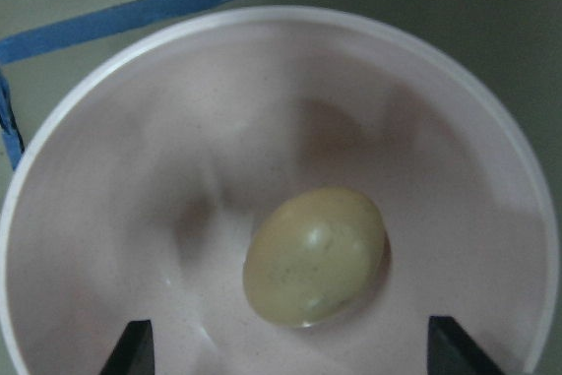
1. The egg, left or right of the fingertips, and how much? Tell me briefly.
Something like 0.9 cm right.
